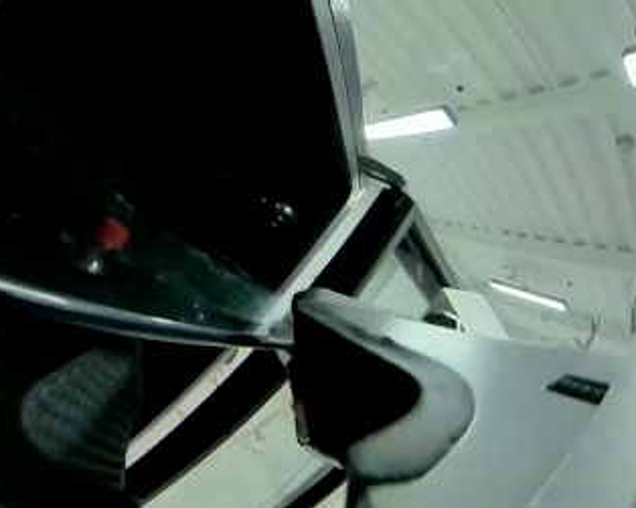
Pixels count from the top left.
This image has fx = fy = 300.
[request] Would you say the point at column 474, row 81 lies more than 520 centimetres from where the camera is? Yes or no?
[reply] No.
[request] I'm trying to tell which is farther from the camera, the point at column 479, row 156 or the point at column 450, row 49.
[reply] The point at column 479, row 156.
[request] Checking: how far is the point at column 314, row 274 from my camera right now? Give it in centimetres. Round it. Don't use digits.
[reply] Thirty-four centimetres.
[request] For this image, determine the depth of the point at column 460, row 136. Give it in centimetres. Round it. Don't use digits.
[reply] Two hundred seventy-seven centimetres.
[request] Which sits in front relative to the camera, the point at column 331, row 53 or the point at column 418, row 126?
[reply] The point at column 331, row 53.
